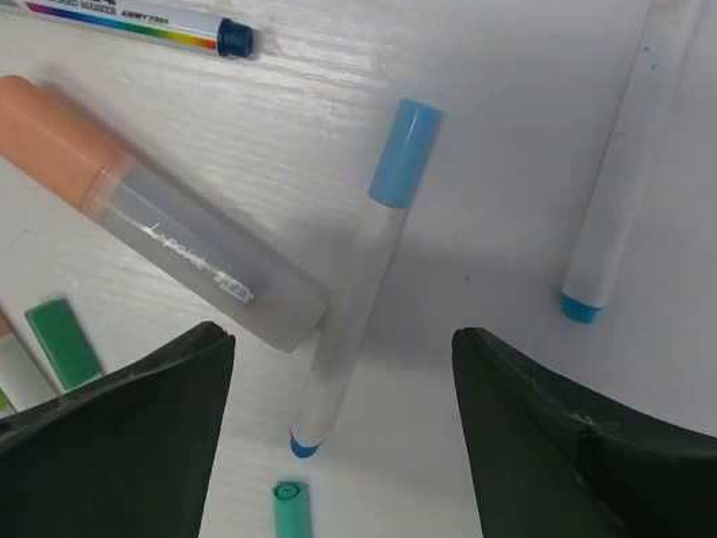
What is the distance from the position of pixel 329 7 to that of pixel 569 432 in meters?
0.130

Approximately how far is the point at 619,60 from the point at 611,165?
0.029 meters

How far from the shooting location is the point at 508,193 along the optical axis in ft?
0.533

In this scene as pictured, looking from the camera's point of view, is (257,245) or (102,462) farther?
(257,245)

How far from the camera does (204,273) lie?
164 mm

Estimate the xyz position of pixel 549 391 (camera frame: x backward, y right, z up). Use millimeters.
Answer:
(-93, 33, -21)

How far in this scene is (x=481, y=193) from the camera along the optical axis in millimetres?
163

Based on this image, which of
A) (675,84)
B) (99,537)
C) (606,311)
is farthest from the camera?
(606,311)

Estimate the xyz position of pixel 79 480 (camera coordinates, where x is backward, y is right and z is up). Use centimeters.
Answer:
(-6.6, -3.5, -2.6)

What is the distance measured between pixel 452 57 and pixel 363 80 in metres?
0.027

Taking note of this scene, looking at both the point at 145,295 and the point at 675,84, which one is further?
the point at 145,295

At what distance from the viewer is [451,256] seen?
6.66 inches

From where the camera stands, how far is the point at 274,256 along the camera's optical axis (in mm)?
175

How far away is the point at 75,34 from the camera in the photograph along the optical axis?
0.523 ft

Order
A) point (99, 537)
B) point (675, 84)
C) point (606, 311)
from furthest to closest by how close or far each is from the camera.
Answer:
point (606, 311) > point (675, 84) > point (99, 537)

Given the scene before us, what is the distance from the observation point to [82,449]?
0.067 meters

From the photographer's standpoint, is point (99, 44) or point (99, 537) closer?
point (99, 537)

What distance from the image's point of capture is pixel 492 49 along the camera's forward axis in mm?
152

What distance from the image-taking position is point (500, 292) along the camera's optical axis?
17.1 centimetres

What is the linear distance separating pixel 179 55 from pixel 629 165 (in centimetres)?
13.7

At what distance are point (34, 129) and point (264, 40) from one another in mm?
71

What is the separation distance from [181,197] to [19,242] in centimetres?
6.6

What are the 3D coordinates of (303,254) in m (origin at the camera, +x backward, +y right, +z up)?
(-0.173, -0.018, 0.005)
